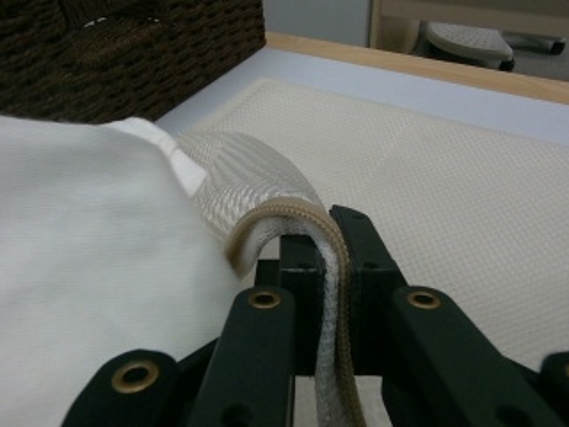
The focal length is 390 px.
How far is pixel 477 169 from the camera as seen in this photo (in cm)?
25.4

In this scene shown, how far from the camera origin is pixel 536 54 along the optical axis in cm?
157.2

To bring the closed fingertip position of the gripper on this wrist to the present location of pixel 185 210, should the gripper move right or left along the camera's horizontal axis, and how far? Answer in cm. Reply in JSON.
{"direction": "left", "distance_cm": 5.6}

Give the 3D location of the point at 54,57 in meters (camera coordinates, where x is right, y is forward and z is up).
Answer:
(-0.147, 0.247, 0.100)

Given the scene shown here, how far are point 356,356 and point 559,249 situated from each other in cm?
17.8

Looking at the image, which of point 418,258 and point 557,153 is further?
point 557,153

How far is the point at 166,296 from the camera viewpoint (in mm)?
148

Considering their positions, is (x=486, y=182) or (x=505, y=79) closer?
(x=486, y=182)

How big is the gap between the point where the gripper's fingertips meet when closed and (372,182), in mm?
150

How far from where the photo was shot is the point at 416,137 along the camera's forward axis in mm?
285

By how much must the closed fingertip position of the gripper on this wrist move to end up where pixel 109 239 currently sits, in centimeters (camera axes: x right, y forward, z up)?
(-8.8, 5.9, -0.5)

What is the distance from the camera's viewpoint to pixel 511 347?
0.546ft

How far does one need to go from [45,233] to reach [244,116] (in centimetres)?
19.3

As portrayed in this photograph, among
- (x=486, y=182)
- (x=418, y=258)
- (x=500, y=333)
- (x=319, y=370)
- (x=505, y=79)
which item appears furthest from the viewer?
(x=505, y=79)

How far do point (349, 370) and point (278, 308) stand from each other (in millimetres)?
26

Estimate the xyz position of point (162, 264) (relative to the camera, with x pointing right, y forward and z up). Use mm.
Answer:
(-51, 163, -21)

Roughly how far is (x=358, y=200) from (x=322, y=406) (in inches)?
6.68

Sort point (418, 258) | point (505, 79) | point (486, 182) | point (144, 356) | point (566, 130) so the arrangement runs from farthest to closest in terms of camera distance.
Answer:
point (505, 79) > point (566, 130) > point (486, 182) > point (418, 258) > point (144, 356)

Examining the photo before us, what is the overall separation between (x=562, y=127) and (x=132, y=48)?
328 millimetres

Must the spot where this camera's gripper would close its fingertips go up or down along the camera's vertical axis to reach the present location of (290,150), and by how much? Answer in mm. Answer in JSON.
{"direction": "up", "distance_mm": 53}

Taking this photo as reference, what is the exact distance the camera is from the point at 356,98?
333mm

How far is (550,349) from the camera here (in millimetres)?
165

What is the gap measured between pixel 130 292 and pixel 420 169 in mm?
194

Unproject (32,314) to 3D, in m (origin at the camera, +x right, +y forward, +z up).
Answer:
(-0.096, 0.147, -0.038)

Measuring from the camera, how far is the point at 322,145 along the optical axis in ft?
0.942

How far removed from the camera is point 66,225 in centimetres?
17.4
